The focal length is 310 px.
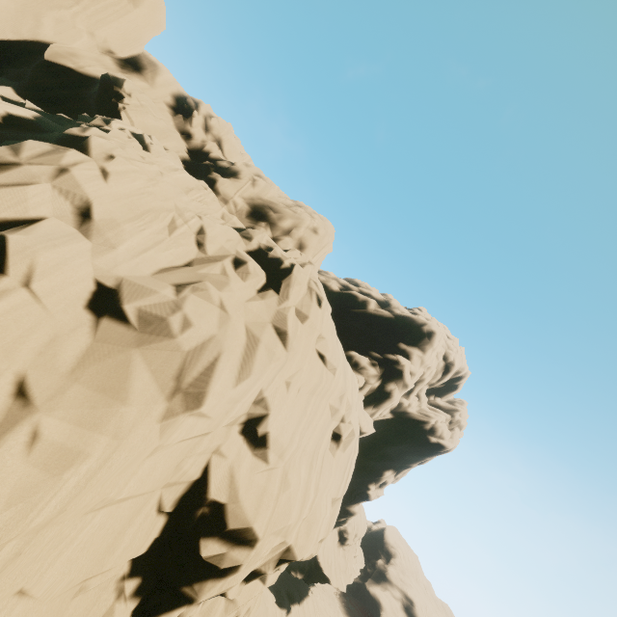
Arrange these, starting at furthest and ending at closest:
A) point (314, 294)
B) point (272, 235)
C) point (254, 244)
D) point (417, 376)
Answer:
point (417, 376) → point (272, 235) → point (254, 244) → point (314, 294)

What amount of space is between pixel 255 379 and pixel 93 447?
173 inches

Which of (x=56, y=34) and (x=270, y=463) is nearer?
(x=270, y=463)

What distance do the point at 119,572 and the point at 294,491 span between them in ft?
18.5

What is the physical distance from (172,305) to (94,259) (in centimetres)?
260

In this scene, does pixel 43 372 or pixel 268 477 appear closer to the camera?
pixel 43 372

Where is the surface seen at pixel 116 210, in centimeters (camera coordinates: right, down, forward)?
(-660, -336, 1059)

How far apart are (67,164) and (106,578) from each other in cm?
1207

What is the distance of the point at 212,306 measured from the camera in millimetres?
10703

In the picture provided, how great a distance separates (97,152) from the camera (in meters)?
11.3

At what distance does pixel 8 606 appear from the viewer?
588 centimetres

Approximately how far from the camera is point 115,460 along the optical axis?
6.52 m

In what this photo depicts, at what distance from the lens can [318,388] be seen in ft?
44.2

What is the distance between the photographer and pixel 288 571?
41.0m

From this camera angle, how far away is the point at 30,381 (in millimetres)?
6512

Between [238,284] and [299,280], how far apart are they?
3.78 m

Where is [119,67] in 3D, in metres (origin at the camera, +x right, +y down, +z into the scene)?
(-15.51, -19.78, 25.27)

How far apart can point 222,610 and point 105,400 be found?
996 cm

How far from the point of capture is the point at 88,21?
72.1 feet

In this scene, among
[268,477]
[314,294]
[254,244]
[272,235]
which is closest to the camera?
[268,477]

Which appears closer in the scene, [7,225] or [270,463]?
[7,225]

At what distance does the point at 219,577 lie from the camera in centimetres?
960

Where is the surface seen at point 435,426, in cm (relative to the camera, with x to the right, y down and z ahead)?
(1522, 1418, 3703)
